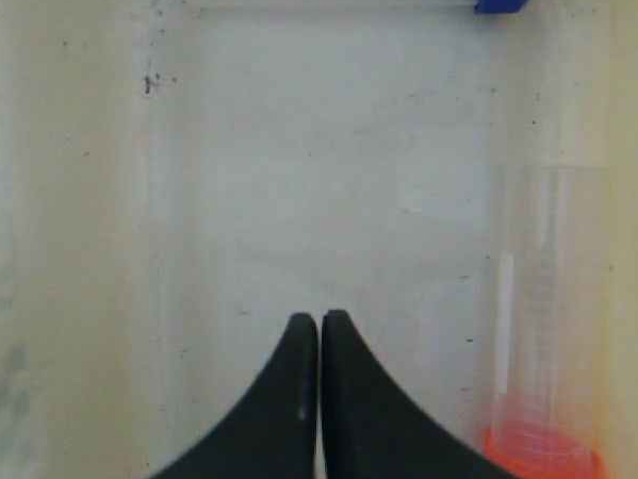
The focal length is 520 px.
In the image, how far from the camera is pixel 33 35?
138mm

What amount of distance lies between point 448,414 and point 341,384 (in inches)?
4.49

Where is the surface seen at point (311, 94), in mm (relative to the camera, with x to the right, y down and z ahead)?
(-2, -48, 172)

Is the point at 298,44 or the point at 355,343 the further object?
the point at 298,44

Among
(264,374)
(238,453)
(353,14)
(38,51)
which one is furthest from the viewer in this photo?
(353,14)

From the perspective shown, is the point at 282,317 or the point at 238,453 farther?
the point at 282,317

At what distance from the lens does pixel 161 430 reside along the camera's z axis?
200 millimetres

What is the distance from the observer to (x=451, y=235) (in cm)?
17.6

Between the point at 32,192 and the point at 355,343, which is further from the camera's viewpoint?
the point at 32,192

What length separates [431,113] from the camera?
169 mm

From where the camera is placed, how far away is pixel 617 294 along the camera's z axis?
17.4 cm

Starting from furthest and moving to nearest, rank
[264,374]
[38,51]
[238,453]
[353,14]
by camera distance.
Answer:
[353,14], [38,51], [264,374], [238,453]

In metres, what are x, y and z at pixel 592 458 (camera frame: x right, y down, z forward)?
(0.087, 0.069, 0.172)

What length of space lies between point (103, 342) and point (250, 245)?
0.201 ft

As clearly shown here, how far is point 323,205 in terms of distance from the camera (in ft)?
0.587

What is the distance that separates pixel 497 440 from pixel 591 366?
3.9cm

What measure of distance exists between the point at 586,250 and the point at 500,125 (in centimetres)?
4.9

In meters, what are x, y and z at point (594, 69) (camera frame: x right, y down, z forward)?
(0.085, -0.053, 0.162)

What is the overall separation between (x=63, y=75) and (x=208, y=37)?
1.85 inches

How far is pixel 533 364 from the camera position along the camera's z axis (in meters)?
0.178

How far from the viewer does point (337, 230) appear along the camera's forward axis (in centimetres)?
18.0

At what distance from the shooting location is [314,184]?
17.8cm

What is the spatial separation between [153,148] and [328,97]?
0.208 ft
